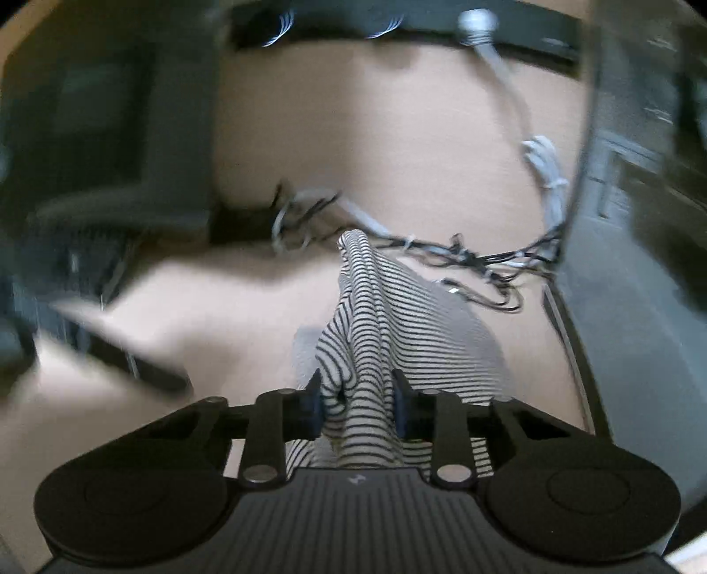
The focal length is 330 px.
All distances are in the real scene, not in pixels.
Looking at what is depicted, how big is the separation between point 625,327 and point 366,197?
1.177 ft

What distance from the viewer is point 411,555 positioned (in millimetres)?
36

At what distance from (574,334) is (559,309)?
0.053 meters

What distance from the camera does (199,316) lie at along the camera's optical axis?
0.311m

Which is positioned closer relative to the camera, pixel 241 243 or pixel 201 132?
pixel 201 132

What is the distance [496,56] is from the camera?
29.4 cm

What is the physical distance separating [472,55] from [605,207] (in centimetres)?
24.3

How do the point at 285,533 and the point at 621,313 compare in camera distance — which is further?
the point at 621,313

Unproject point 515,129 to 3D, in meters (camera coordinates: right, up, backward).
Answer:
(0.201, 0.223, -0.346)

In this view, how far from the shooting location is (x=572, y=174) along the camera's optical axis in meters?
0.334

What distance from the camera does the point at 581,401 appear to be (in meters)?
0.244

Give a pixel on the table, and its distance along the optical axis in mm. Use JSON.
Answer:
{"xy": [398, 133], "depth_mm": 390}

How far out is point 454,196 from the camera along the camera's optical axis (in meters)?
0.416

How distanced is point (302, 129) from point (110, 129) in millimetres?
259

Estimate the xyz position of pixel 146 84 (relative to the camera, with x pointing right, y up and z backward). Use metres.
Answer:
(-0.208, 0.215, -0.221)

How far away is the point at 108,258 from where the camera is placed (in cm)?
32.5

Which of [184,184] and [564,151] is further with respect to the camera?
[564,151]

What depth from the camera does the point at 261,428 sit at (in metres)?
0.075
